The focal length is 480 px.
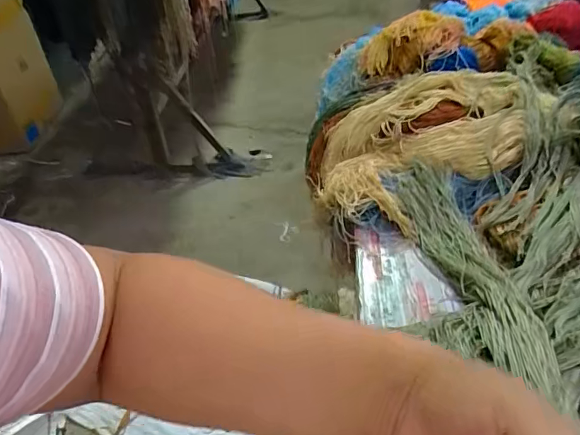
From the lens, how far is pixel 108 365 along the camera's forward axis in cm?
31.7

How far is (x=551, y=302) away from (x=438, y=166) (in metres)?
0.199

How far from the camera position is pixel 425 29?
72.1cm

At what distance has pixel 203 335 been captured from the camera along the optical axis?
28.8cm

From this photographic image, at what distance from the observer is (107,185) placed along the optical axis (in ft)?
6.073

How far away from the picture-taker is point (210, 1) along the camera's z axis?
5.854 ft

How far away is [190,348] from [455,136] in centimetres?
40.9

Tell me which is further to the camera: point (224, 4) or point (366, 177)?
point (224, 4)

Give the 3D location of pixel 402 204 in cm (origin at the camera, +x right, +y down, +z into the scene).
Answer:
(12.6, -1.4, 54.0)

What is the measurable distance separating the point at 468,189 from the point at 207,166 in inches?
51.58

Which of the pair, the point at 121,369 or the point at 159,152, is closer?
the point at 121,369

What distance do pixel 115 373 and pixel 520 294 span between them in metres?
0.341

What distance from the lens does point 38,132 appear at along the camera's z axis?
6.615 feet

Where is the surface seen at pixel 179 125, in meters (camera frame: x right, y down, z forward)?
(-0.396, -0.330, 1.727)

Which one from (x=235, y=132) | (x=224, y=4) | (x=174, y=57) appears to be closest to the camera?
(x=174, y=57)

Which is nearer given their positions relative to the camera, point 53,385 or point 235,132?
point 53,385

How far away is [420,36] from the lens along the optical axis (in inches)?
28.38

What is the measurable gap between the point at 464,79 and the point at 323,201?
0.245 meters

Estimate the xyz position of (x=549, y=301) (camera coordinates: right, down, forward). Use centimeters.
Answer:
(22.8, 7.3, 42.5)

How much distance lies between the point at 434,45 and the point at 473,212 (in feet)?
1.016

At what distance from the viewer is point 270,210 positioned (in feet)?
5.338

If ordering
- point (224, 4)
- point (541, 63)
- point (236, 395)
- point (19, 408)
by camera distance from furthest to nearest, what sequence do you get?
point (224, 4), point (541, 63), point (236, 395), point (19, 408)

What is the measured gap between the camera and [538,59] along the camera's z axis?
0.621 m
